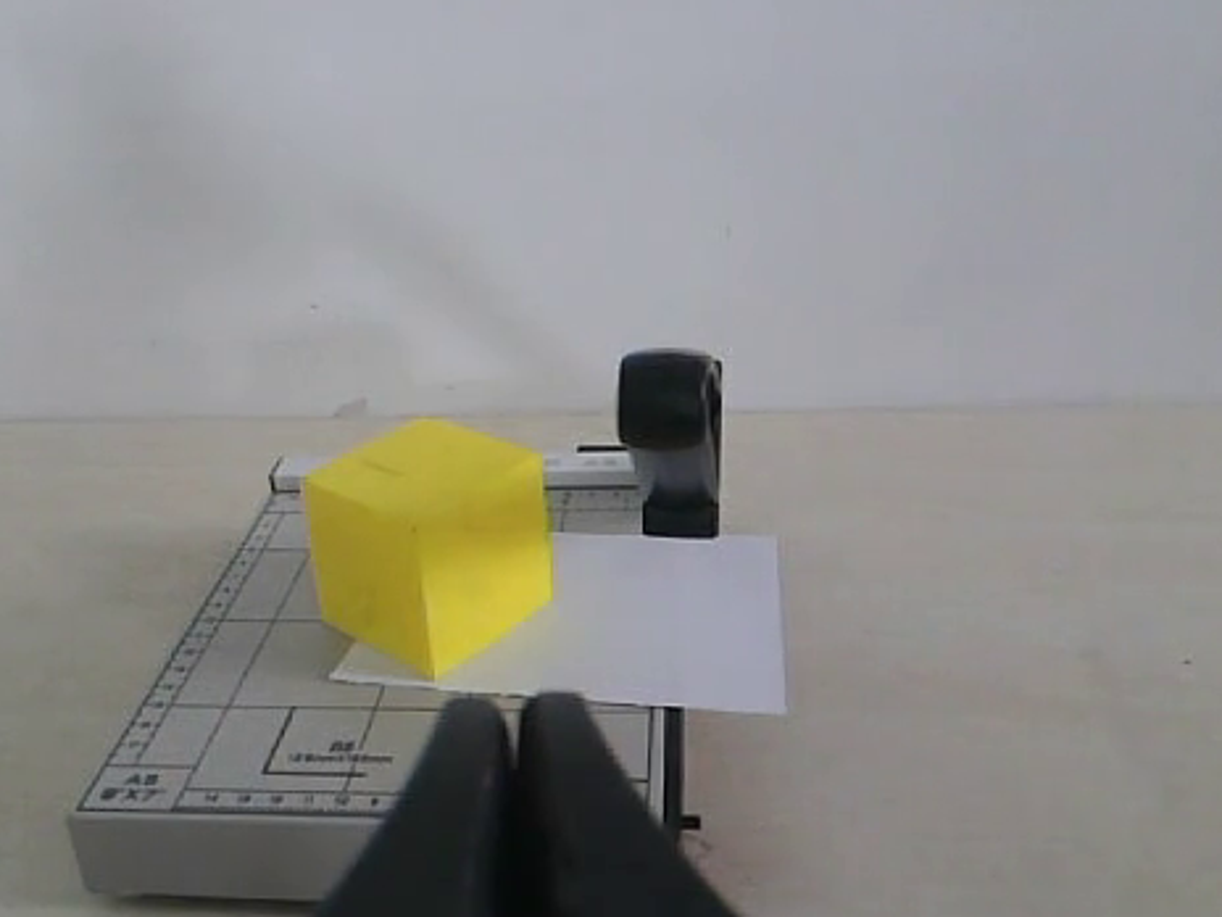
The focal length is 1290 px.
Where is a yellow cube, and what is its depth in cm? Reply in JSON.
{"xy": [425, 520], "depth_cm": 40.9}
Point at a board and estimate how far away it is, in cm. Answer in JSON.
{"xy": [254, 770], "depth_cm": 39.6}
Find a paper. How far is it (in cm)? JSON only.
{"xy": [654, 620], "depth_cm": 45.0}
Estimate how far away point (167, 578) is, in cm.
57.8
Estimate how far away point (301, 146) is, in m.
0.662
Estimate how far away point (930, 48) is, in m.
0.598
